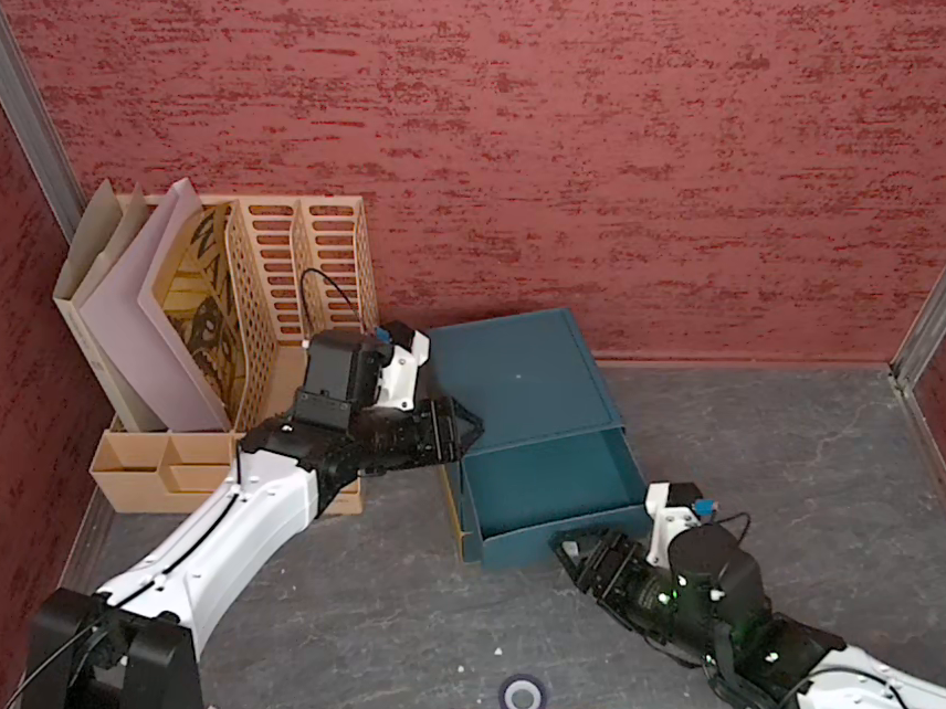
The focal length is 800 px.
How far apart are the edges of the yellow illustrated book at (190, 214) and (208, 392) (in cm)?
22.5
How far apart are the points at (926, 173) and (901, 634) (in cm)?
58.1
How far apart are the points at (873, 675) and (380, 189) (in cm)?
79.7
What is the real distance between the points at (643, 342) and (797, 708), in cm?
74.0
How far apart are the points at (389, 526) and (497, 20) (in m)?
0.613
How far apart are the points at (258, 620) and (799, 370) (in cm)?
86.6
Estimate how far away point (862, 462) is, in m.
1.126
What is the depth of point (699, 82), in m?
0.924
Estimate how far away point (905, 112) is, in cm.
95.4
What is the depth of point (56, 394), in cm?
102.5
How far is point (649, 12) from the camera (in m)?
0.864
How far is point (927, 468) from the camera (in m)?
1.143
